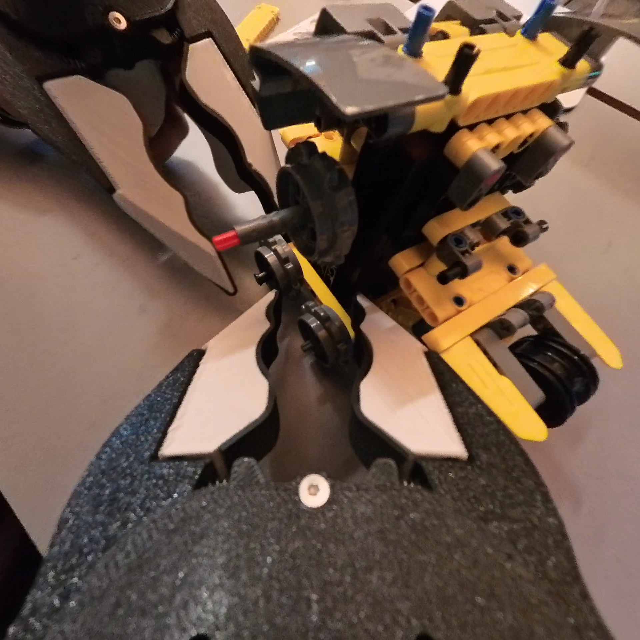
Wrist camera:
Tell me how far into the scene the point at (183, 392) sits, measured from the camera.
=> ~8 centimetres
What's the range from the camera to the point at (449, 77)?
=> ~7 centimetres
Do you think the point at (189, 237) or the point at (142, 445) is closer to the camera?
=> the point at (142, 445)
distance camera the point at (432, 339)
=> ~9 centimetres
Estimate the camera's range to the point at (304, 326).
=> ~14 centimetres
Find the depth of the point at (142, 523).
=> ~5 centimetres
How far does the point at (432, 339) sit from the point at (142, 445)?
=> ~9 centimetres
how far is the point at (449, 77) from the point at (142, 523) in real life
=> ~12 centimetres
